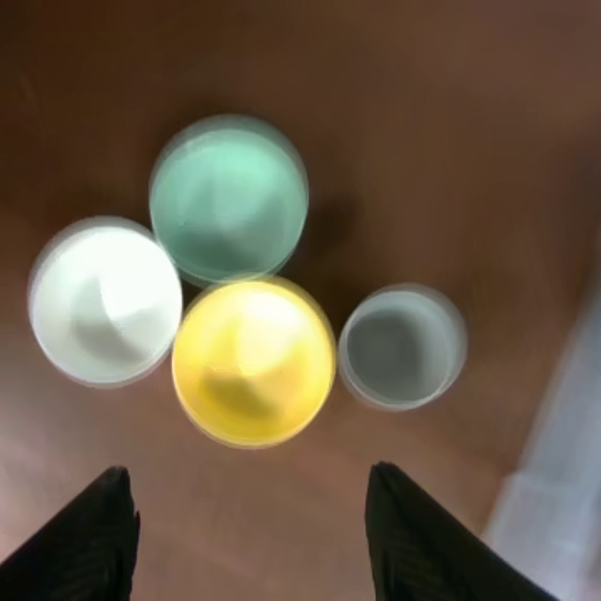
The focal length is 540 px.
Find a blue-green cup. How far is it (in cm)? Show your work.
Location: (227, 202)
Endpoints: (151, 211), (306, 184)
Span in the image = √((306 − 151)² + (211 − 184)²) = 157 px
True span ≈ 12.1 cm
Distance from the camera = focal length × true span ÷ span in the image = 540 × 12.1 ÷ 157 = 41.6 cm
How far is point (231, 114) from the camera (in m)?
0.465
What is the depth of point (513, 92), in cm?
44.6
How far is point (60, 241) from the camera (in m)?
0.468
